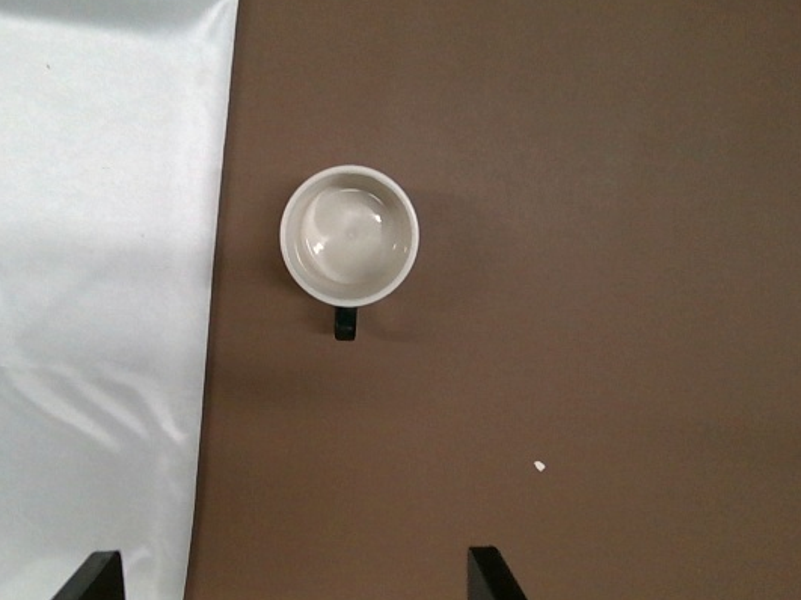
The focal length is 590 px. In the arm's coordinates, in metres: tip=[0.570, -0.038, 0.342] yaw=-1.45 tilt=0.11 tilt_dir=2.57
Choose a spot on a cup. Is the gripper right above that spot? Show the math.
Cup: pixel (350, 225)
Going straight down, the gripper lands at: (345, 335)
Gap right in the image ~ 0.004 m
Gap up in the image ~ 0.093 m
Image right, in the arm's axes = (cos(yaw), sin(yaw)) = (cos(-1.45), sin(-1.45)) = (0.121, -0.993)
Image up, in the arm's axes = (-sin(yaw), cos(yaw)) = (0.993, 0.121)
Move = gap right * image right + gap up * image up = 0.004 * (0.121, -0.993) + 0.093 * (0.993, 0.121) = (0.093, 0.007) m
Target = tip + move = (0.570, -0.038) + (0.093, 0.007) = (0.663, -0.031) m
Distance to move = sqrt(0.093**2 + 0.007**2) = 0.093 m
Lined up (within 0.02 m)? 0.093 >= 0.02, so no
